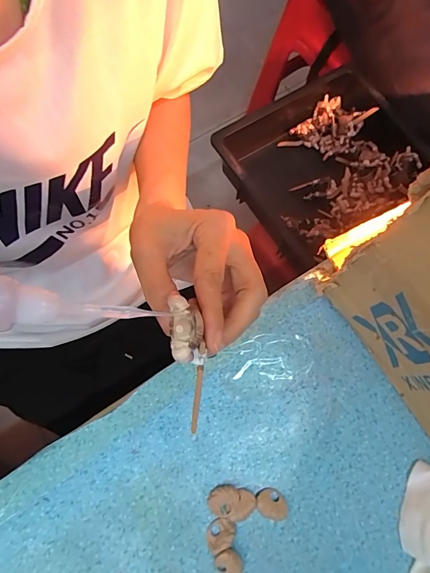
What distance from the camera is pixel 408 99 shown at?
2.159 feet

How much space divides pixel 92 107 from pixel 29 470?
276 mm

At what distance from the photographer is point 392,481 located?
0.30m

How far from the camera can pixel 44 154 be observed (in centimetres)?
24.2

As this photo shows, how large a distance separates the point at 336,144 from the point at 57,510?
71.8 centimetres

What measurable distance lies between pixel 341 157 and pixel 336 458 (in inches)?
23.39

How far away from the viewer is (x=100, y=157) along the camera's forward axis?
0.28 meters

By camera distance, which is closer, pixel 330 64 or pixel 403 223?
pixel 403 223

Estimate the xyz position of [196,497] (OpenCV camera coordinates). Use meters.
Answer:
(-0.014, 0.163, 0.290)

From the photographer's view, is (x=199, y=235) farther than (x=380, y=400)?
No

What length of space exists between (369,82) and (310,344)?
590 mm

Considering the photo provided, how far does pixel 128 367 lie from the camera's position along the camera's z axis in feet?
1.63

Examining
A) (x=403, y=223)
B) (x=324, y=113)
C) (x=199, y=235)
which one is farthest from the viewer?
(x=324, y=113)

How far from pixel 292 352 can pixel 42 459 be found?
0.22 meters

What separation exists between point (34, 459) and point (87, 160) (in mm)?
236

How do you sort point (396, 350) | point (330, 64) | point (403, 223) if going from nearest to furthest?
point (403, 223) → point (396, 350) → point (330, 64)

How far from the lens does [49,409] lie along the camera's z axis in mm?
524

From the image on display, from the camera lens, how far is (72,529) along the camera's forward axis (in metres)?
0.28

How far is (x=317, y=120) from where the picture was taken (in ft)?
2.40

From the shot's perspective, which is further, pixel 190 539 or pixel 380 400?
pixel 380 400

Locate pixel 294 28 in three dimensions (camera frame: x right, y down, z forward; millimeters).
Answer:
(180, -581, 845)

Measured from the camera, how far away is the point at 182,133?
367mm

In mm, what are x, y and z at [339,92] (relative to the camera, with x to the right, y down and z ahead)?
(251, -392, 755)
